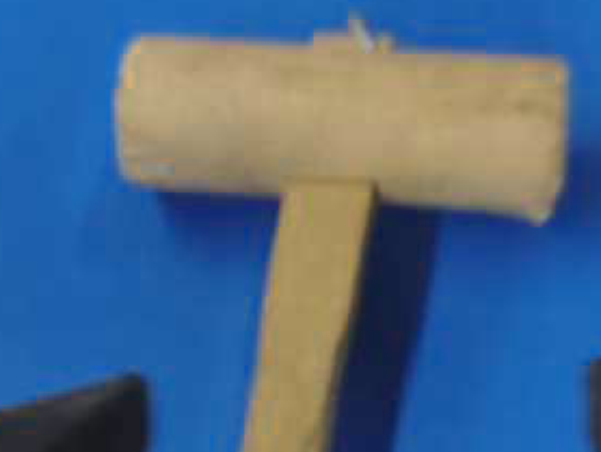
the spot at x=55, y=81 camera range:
421 millimetres
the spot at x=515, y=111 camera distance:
349 millimetres
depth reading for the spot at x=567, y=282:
353 millimetres
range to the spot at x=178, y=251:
376 millimetres
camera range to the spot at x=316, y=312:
341 millimetres
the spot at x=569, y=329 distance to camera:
345 millimetres
